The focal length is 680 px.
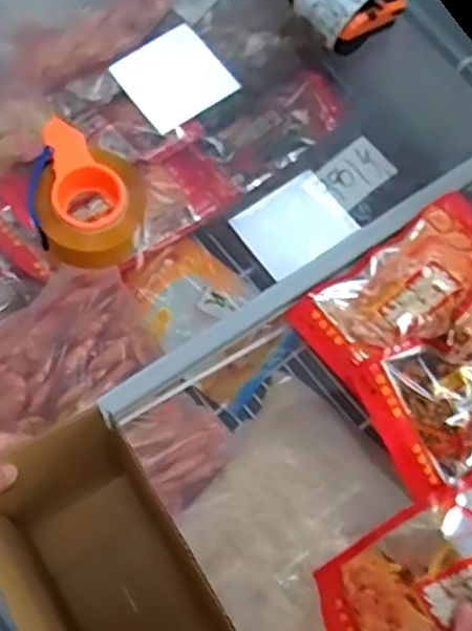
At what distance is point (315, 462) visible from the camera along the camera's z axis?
80.9cm

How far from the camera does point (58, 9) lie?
1.172m

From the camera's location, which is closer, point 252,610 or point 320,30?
point 252,610

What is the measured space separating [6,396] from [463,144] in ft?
2.342

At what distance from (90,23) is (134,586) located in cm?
86.8

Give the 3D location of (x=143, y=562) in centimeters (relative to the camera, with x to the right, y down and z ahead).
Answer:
(-9.1, 24.3, 64.3)

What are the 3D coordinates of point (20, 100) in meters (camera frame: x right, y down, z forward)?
(-0.330, -0.324, 1.060)

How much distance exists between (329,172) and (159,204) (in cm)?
25.2

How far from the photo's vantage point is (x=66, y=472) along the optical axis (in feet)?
1.867

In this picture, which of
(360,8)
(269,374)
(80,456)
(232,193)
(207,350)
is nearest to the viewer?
(80,456)

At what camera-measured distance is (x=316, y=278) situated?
819 millimetres

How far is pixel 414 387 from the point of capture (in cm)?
74.0

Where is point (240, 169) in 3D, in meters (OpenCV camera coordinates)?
(0.004, -0.225, 1.121)

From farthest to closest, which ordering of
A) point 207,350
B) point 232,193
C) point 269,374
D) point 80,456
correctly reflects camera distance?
point 232,193 > point 269,374 > point 207,350 > point 80,456

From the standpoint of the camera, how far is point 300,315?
2.677 feet

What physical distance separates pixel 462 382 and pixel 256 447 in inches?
10.00

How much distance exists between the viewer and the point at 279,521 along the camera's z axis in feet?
2.691

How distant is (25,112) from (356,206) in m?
0.502

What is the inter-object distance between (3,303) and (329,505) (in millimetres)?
535

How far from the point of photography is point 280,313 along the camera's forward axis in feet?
2.698

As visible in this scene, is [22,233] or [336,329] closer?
[336,329]

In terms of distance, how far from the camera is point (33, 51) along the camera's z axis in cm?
105.3
